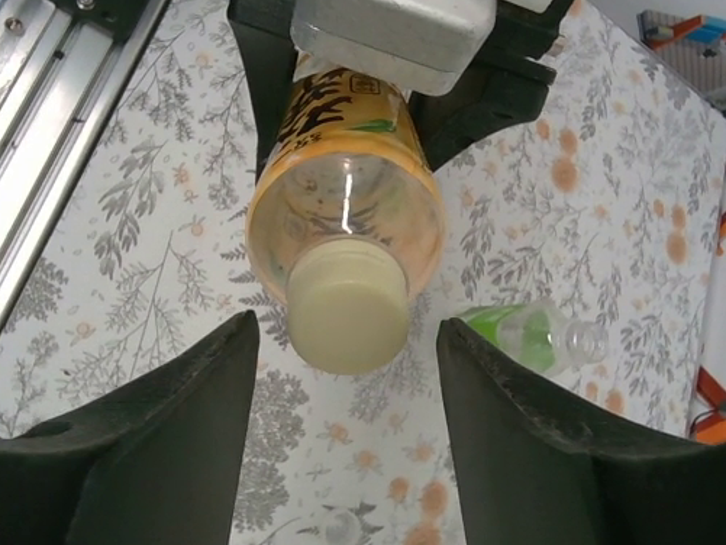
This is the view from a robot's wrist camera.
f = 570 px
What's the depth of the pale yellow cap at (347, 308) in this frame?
150 millimetres
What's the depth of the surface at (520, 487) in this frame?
77 millimetres
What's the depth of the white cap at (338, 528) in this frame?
467 millimetres
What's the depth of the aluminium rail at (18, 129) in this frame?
381 millimetres
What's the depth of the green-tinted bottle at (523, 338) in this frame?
426 millimetres
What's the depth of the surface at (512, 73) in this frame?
202 millimetres
